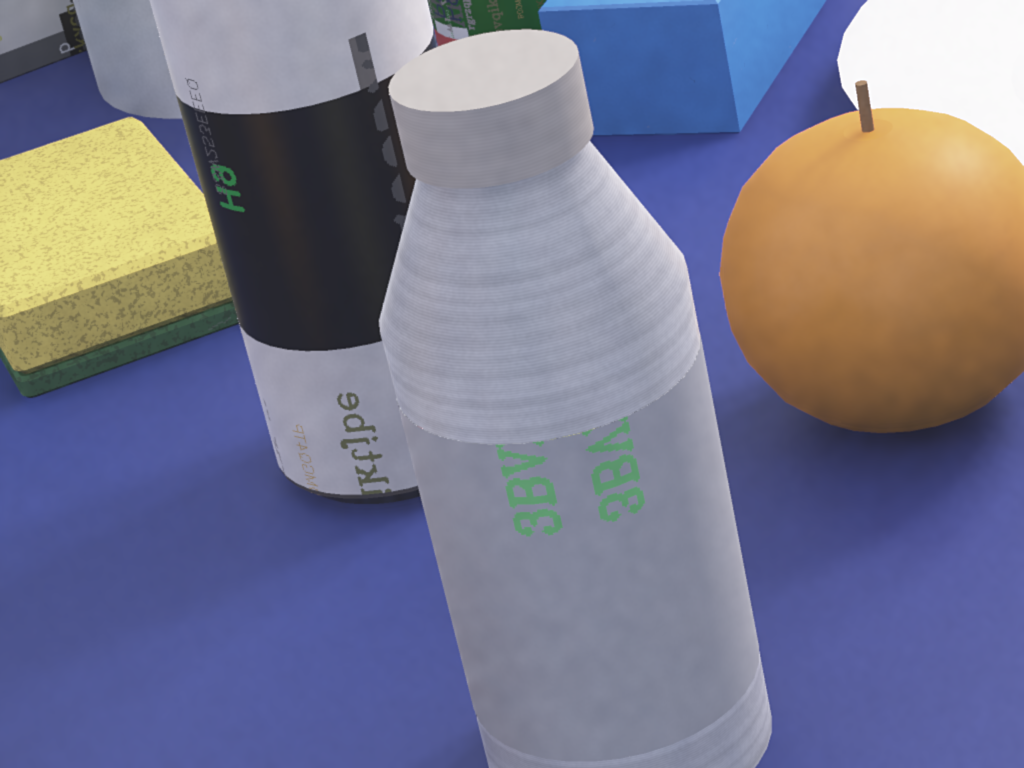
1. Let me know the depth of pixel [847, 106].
From where the picture was taken, pixel [847, 106] is about 0.711 m away.
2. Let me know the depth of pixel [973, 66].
From where the picture was taken, pixel [973, 66] is about 0.698 m away.
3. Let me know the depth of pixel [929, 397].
From where the picture was taken, pixel [929, 397] is about 0.541 m away.
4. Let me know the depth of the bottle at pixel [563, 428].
From where the picture was taken, the bottle at pixel [563, 428] is about 0.435 m away.
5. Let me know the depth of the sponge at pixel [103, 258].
From where the picture was taken, the sponge at pixel [103, 258] is about 0.659 m away.
